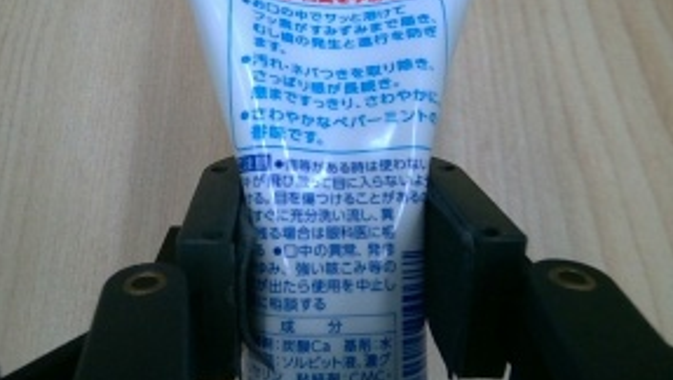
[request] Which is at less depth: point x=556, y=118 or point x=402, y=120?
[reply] point x=402, y=120
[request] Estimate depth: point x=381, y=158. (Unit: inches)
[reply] 3.1 inches
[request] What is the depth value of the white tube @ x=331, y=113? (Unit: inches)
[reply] 3.1 inches
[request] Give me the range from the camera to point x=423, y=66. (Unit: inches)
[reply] 3.1 inches
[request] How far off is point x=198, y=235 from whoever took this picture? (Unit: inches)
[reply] 2.8 inches
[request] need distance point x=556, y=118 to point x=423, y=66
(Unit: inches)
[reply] 3.7 inches
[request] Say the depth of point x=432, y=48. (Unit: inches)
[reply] 3.1 inches
